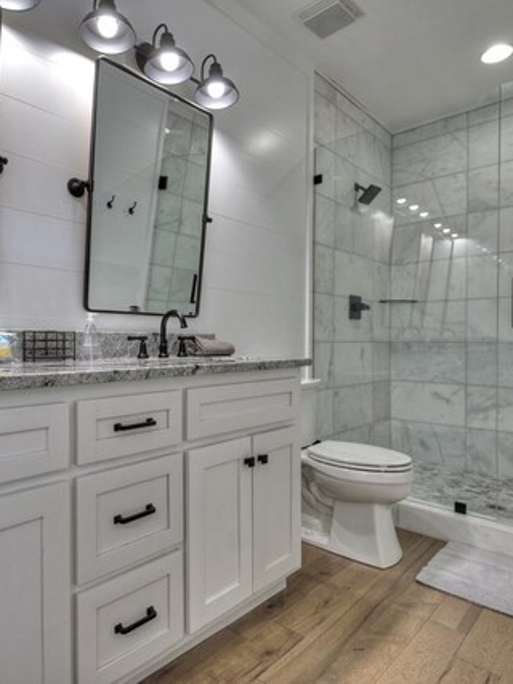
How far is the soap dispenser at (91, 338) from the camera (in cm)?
162.1
